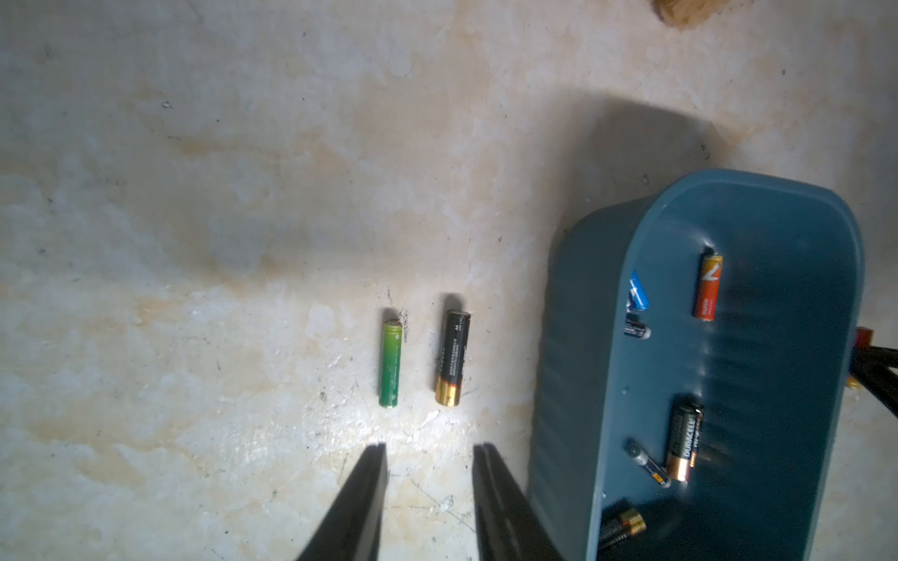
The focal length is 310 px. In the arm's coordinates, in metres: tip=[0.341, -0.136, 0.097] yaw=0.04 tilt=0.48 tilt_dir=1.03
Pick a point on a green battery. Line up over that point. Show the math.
Green battery: at (391, 351)
Spot straight below the gripper: (398, 373)
Gap right in the picture ~ -0.005 m
Gap up in the picture ~ 0.012 m
Picture right, in the arm's axes = (cos(yaw), sin(yaw)) = (cos(0.04), sin(0.04)) = (0.999, 0.040)
Picture up, in the arm's axes = (-sin(yaw), cos(yaw)) = (-0.040, 0.999)
Move = gap right * picture right + gap up * picture up = -0.005 * (0.999, 0.040) + 0.012 * (-0.040, 0.999) = (-0.005, 0.012) m
New position = tip + move = (0.341, -0.136) + (-0.005, 0.012) = (0.336, -0.124) m
Length of the move = sqrt((-0.005)**2 + 0.012**2) = 0.013 m
Lined up already (within 0.02 m)? 0.013 < 0.02, so yes
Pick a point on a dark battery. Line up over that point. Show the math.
Dark battery: at (456, 326)
Spot straight below the gripper: (398, 373)
Gap right in the picture ~ 0.030 m
Gap up in the picture ~ 0.023 m
Picture right, in the arm's axes = (cos(yaw), sin(yaw)) = (cos(0.04), sin(0.04)) = (0.999, 0.040)
Picture up, in the arm's axes = (-sin(yaw), cos(yaw)) = (-0.040, 0.999)
Move = gap right * picture right + gap up * picture up = 0.030 * (0.999, 0.040) + 0.023 * (-0.040, 0.999) = (0.029, 0.024) m
New position = tip + move = (0.341, -0.136) + (0.029, 0.024) = (0.370, -0.112) m
Length of the move = sqrt(0.029**2 + 0.024**2) = 0.038 m
Lined up already (within 0.02 m)? 0.038 >= 0.02, so no
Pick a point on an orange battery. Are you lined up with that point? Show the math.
Orange battery: at (712, 262)
Spot straight below the gripper: (398, 373)
Gap right in the picture ~ 0.216 m
Gap up in the picture ~ 0.053 m
Picture right, in the arm's axes = (cos(yaw), sin(yaw)) = (cos(0.04), sin(0.04)) = (0.999, 0.040)
Picture up, in the arm's axes = (-sin(yaw), cos(yaw)) = (-0.040, 0.999)
Move = gap right * picture right + gap up * picture up = 0.216 * (0.999, 0.040) + 0.053 * (-0.040, 0.999) = (0.214, 0.062) m
New position = tip + move = (0.341, -0.136) + (0.214, 0.062) = (0.555, -0.074) m
Length of the move = sqrt(0.214**2 + 0.062**2) = 0.223 m
Lined up (within 0.02 m)? 0.223 >= 0.02, so no
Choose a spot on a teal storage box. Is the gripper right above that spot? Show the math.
Teal storage box: at (762, 361)
Spot straight below the gripper: (398, 373)
Gap right in the picture ~ 0.238 m
Gap up in the picture ~ -0.009 m (measured in the arm's xy plane; from this camera angle, the point appears above the landing spot)
Picture right, in the arm's axes = (cos(yaw), sin(yaw)) = (cos(0.04), sin(0.04)) = (0.999, 0.040)
Picture up, in the arm's axes = (-sin(yaw), cos(yaw)) = (-0.040, 0.999)
Move = gap right * picture right + gap up * picture up = 0.238 * (0.999, 0.040) + (-0.009) * (-0.040, 0.999) = (0.238, 0.001) m
New position = tip + move = (0.341, -0.136) + (0.238, 0.001) = (0.579, -0.135) m
Length of the move = sqrt(0.238**2 + 0.001**2) = 0.238 m
Lined up (within 0.02 m)? 0.238 >= 0.02, so no
